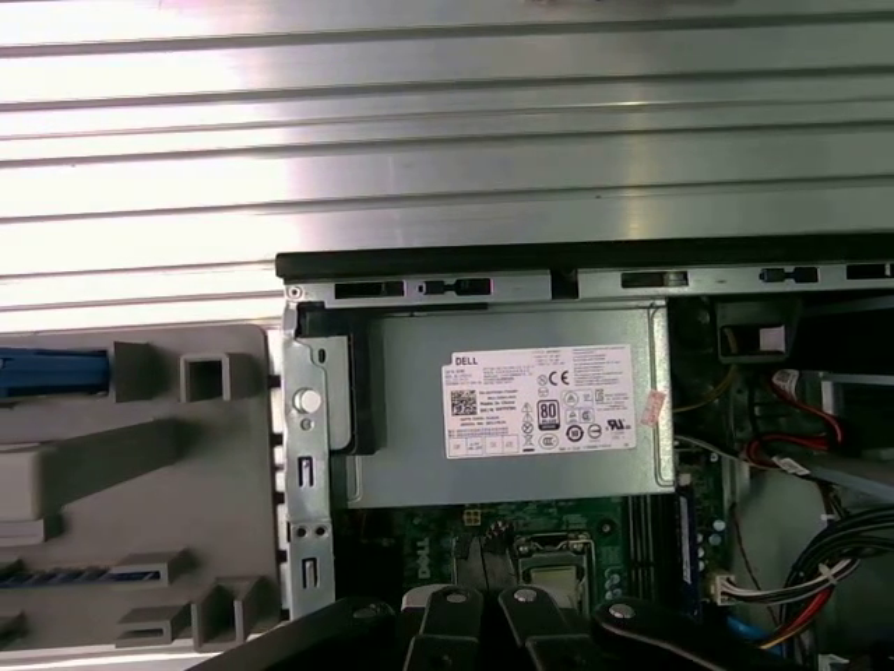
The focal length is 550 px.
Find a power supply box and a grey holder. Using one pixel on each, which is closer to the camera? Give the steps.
Power supply box: at (503, 421), depth: about 22.2 cm
Grey holder: at (169, 475), depth: about 36.7 cm
Comparison: 22.2 < 36.7
Answer: power supply box
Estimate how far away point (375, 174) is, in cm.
38.2
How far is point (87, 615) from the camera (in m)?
0.36
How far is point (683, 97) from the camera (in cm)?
38.8
